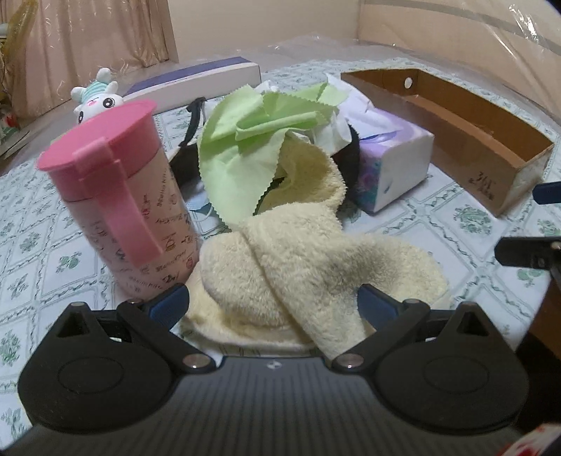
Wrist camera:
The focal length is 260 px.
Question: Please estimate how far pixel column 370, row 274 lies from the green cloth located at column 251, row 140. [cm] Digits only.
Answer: 13.1

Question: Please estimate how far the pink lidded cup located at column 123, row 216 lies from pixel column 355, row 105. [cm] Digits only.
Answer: 22.2

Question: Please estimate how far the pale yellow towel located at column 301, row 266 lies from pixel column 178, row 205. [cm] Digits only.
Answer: 10.7

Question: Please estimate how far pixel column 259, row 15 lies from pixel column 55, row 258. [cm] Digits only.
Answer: 149.8

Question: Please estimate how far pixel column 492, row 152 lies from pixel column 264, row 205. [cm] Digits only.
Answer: 23.7

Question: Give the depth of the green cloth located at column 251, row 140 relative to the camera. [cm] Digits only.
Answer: 19.7

